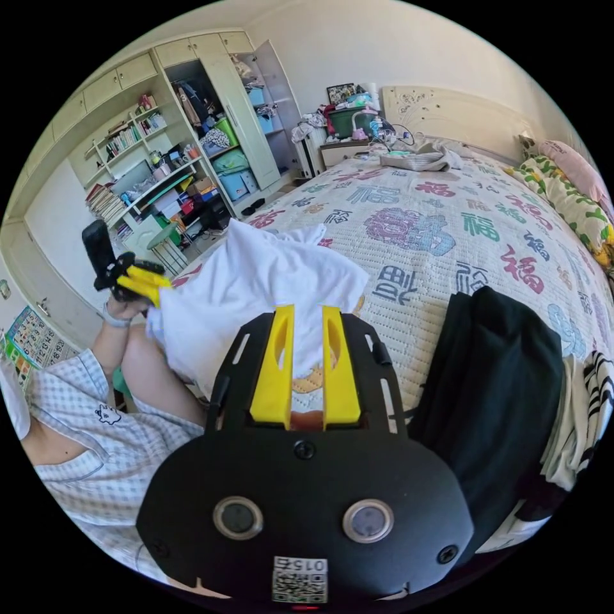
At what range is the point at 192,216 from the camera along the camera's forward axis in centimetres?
173.5

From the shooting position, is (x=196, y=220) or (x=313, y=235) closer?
(x=313, y=235)

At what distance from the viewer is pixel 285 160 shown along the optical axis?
6.811 ft

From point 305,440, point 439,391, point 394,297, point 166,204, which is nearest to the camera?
point 305,440

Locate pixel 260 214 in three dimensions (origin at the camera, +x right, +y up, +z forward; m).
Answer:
(-0.151, 0.321, 0.551)

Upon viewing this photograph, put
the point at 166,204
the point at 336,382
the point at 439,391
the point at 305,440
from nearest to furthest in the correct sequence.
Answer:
the point at 305,440, the point at 336,382, the point at 439,391, the point at 166,204

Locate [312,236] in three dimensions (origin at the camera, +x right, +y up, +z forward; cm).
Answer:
(1.5, 14.8, 34.7)

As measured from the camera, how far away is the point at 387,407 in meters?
0.060

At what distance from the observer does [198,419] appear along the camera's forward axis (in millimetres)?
452

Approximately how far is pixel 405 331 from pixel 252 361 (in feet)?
0.625

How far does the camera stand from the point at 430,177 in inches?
17.36

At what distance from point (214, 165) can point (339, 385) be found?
2.343 meters

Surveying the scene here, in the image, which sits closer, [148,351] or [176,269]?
[148,351]

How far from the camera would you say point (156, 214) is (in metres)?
1.361

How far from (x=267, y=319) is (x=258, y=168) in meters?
2.430

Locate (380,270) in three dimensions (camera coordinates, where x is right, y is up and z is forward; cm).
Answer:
(11.8, 6.1, 26.4)

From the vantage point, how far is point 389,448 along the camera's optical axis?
0.137 ft

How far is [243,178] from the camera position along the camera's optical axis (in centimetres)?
176.6

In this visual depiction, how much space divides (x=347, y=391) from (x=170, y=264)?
6.808 feet

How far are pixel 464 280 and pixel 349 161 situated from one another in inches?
38.19

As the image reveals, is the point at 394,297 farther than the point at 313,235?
No

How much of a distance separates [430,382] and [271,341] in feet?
0.566

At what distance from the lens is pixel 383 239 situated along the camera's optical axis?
29.7 centimetres
